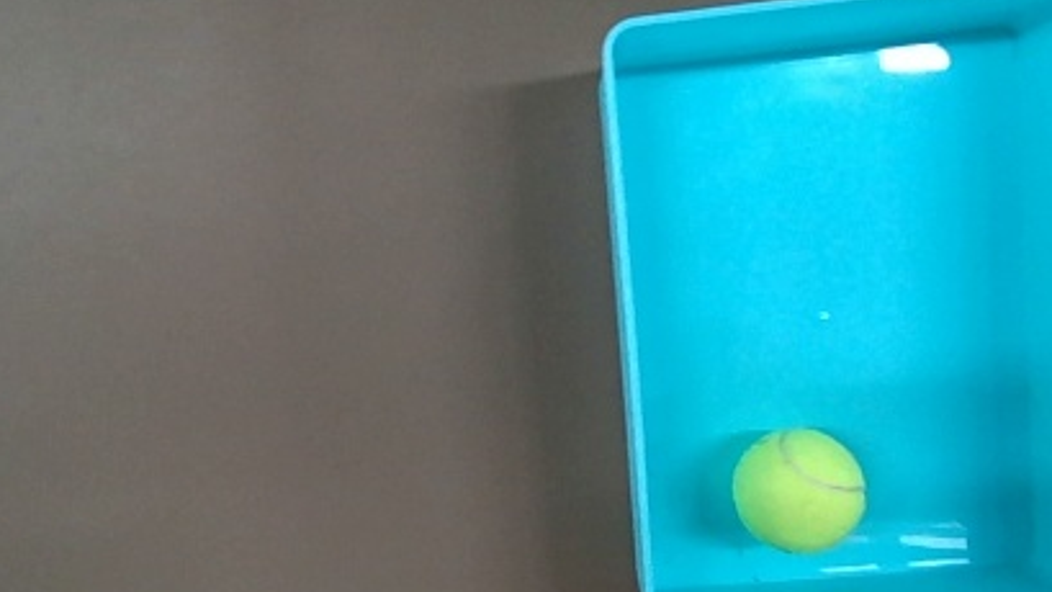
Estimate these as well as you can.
the rectangular light-blue plastic bin at (891,196) z-depth: 542 millimeters
the rectangular light-blue plastic bin at (891,196) / the small fuzzy yellow-green tennis ball at (801,485) distance: 166 millimeters
depth reading for the small fuzzy yellow-green tennis ball at (801,485): 520 millimeters
object width the small fuzzy yellow-green tennis ball at (801,485): 66 millimeters
